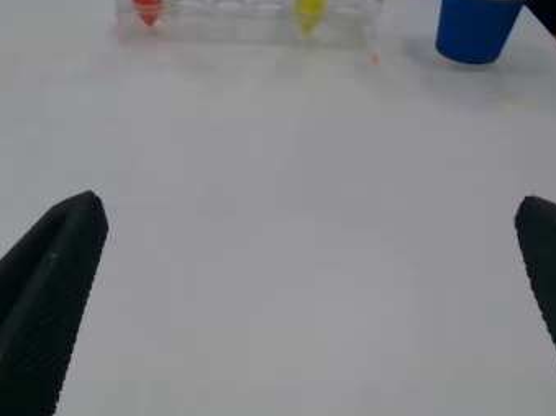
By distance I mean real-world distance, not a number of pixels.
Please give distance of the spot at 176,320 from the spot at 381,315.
10.8 cm.
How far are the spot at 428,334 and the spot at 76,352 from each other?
17.7 cm.
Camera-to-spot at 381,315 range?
28.1 cm.
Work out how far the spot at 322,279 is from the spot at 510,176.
17.7 cm.
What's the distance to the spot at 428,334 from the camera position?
27.3 cm.
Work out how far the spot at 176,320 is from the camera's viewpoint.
27.1 cm.
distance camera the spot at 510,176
38.2 cm.
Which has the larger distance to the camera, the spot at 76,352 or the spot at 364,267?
The spot at 364,267.
